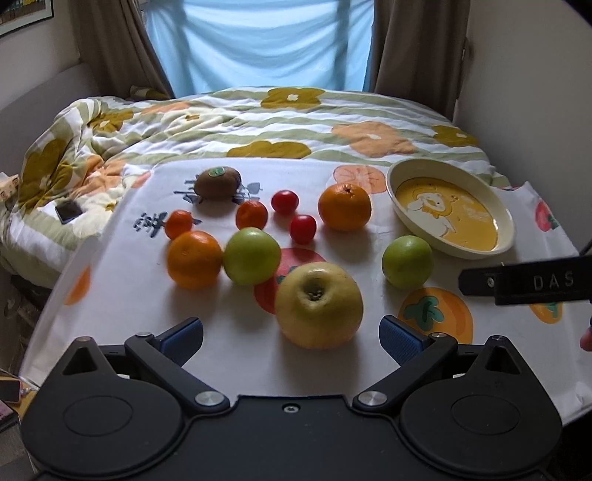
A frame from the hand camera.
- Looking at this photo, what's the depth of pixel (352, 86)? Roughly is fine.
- 142 cm or so.
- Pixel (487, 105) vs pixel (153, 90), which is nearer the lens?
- Pixel (487, 105), by the look of it.
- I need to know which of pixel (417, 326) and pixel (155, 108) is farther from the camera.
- Pixel (155, 108) lies farther out.
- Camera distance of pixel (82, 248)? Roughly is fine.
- Looks like 26 cm.
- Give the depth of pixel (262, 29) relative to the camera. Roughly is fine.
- It's about 116 cm away.
